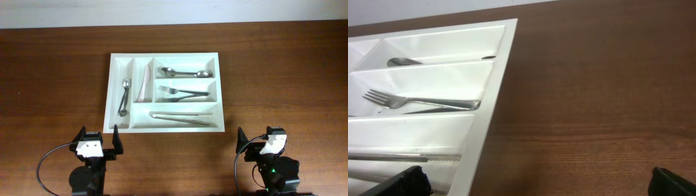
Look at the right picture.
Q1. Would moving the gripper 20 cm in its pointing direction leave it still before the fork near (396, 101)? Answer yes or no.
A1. yes

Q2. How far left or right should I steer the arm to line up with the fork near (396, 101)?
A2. About 23.8 cm left.

